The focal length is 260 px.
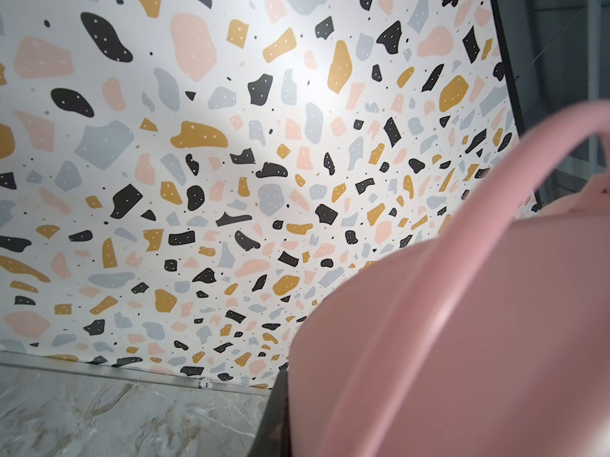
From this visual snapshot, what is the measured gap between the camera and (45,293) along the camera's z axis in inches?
16.21

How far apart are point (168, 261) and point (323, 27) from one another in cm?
42.9

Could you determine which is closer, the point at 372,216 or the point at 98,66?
the point at 98,66

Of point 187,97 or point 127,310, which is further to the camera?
point 127,310

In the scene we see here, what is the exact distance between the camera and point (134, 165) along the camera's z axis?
1.204 ft

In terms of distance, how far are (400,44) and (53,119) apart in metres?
0.49

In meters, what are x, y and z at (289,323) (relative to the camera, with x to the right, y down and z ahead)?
(-0.041, 0.243, 0.683)

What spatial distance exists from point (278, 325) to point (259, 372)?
7.53 inches

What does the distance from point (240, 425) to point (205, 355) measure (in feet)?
0.61

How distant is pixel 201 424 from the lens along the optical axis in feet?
1.83

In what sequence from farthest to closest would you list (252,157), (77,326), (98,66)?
1. (77,326)
2. (252,157)
3. (98,66)

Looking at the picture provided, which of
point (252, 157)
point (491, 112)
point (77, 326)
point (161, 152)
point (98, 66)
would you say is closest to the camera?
point (98, 66)

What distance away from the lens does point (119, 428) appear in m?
0.45

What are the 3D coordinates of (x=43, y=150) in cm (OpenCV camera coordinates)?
(-32.6, -9.1, 32.3)

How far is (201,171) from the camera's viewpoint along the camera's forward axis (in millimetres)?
405

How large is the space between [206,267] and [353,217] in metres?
0.32

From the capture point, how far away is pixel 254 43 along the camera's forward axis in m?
0.35

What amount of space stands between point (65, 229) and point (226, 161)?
0.25 m

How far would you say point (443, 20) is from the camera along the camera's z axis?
0.43 metres

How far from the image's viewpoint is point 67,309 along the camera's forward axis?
439mm

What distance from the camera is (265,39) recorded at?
1.152 feet

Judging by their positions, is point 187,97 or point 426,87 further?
point 426,87

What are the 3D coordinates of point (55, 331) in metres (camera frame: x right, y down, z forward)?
(-0.450, 0.174, 0.452)
